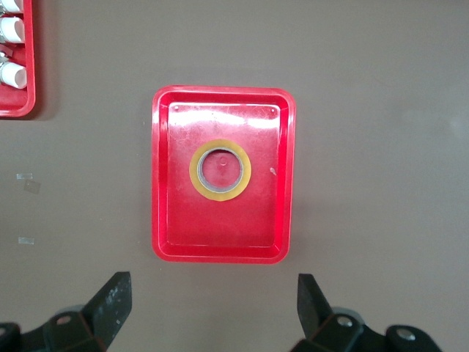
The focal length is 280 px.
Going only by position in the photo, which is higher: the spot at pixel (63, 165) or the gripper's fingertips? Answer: the spot at pixel (63, 165)
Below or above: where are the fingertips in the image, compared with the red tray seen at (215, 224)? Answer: below
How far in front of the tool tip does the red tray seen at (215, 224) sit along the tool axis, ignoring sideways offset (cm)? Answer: 39.9 cm
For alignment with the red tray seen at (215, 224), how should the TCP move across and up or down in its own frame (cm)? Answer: left 2.7 cm, down 8.1 cm
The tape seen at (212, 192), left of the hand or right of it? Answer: left
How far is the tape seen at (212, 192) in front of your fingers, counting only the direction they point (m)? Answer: 0.353 m
